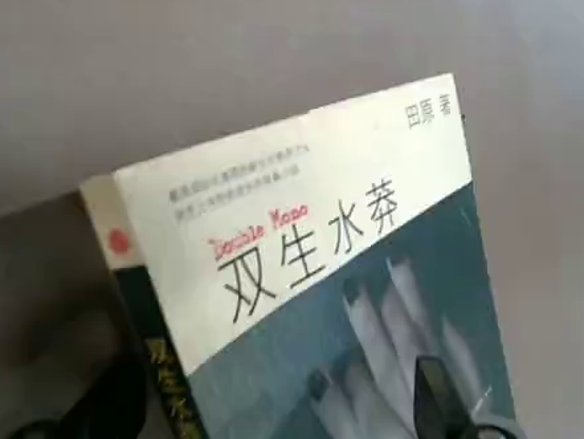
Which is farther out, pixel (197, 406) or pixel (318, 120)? pixel (318, 120)
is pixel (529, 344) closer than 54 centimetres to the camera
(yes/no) yes
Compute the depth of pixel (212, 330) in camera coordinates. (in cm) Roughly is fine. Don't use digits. thirteen centimetres
